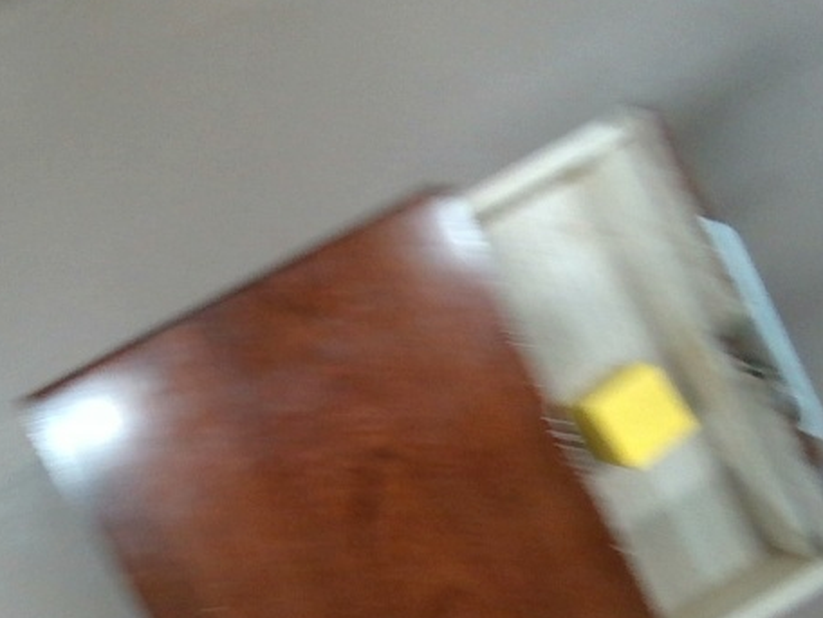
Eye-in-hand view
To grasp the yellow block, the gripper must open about 6.6 cm.
